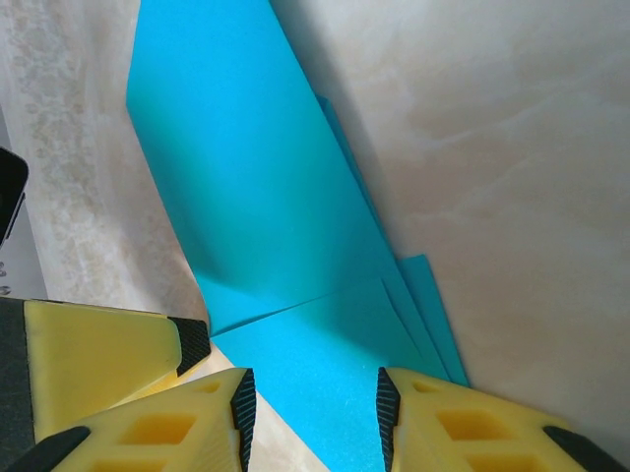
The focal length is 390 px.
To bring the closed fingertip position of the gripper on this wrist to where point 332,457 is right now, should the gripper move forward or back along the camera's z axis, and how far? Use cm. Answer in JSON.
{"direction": "forward", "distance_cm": 2.4}

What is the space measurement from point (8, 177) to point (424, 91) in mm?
169

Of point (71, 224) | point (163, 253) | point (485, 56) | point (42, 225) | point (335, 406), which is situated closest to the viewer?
point (485, 56)

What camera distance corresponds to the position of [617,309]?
0.191 feet

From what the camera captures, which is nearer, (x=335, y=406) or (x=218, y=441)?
(x=218, y=441)

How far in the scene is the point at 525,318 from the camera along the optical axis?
2.70 inches

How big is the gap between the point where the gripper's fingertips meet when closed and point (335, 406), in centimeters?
2.2

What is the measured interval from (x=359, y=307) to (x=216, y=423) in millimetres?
42

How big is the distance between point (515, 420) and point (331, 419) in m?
0.06

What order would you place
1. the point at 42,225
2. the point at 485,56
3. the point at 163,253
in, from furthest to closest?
1. the point at 42,225
2. the point at 163,253
3. the point at 485,56

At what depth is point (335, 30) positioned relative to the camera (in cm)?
8.5

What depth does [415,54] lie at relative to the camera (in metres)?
0.07

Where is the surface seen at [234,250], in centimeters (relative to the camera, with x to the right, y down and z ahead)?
(-2.6, 0.3, 12.7)

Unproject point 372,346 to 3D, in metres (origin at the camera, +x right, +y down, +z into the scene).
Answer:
(0.014, 0.026, 0.094)

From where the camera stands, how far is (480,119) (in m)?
0.07

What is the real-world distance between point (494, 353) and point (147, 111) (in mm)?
142

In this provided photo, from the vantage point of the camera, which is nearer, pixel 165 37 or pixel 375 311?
pixel 375 311

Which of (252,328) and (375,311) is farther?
(252,328)

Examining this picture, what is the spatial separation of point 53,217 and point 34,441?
1.116ft

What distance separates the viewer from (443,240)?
0.253 ft

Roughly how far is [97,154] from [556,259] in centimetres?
24.0

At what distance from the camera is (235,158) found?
113mm

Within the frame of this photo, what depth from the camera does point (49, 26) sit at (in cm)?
24.3

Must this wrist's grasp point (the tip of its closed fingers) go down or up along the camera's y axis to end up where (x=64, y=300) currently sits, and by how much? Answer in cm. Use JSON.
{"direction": "down", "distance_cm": 3.1}

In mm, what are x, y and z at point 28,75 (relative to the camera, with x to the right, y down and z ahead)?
(-238, -137, 317)

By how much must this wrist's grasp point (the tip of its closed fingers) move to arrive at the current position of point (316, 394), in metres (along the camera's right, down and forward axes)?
(0.000, 0.011, 0.023)

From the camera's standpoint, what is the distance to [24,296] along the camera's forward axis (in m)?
0.53
